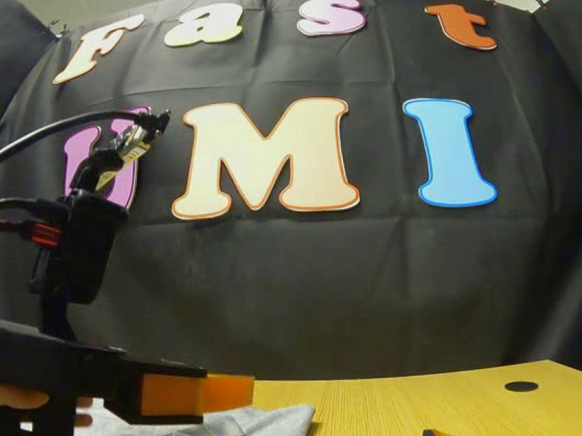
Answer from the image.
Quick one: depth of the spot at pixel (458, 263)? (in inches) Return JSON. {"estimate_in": 24}
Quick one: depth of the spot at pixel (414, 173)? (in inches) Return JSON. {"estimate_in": 27}
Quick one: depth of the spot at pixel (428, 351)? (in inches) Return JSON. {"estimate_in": 23}
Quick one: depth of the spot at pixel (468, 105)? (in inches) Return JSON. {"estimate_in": 28}
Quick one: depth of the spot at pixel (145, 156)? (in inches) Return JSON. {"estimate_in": 31}
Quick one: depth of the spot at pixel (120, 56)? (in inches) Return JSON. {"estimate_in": 35}
